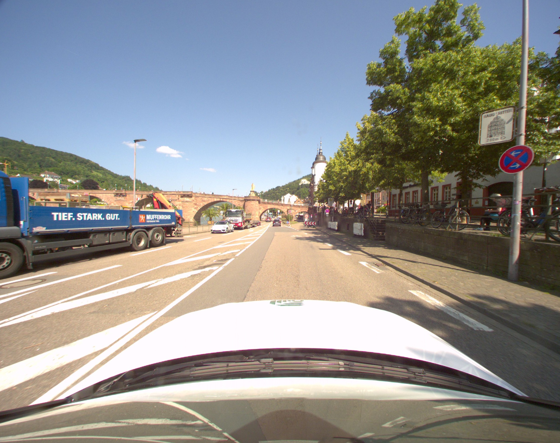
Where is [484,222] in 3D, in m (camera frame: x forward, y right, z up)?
(7.32, 7.01, -0.06)

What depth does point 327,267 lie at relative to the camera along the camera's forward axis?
6489 millimetres

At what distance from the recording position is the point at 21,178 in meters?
6.49

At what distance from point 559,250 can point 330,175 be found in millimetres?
23542

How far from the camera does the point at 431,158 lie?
871cm

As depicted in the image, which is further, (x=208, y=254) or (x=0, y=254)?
(x=208, y=254)

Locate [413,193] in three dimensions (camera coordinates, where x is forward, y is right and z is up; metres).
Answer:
(31.87, 19.72, 4.07)

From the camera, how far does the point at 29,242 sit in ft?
21.1

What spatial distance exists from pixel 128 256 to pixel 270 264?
21.4 feet

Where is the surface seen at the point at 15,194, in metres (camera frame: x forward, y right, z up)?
(6.23, -7.99, 0.75)

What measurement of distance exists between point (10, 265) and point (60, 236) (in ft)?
5.32

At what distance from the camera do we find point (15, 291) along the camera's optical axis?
4.63m

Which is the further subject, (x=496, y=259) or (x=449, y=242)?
(x=449, y=242)

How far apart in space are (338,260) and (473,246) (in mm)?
3825

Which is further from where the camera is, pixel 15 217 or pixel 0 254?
pixel 15 217

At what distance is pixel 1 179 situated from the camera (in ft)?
19.3

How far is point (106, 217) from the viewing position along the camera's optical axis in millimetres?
8969

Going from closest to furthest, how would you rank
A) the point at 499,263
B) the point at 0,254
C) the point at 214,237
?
the point at 499,263 < the point at 0,254 < the point at 214,237

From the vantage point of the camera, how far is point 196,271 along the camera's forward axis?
621 cm

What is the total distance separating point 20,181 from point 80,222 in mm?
1939

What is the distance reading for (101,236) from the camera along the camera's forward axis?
29.0 feet

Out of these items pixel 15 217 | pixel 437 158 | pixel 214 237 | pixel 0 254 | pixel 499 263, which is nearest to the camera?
pixel 499 263

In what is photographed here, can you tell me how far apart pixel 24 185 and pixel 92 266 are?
3.11 meters
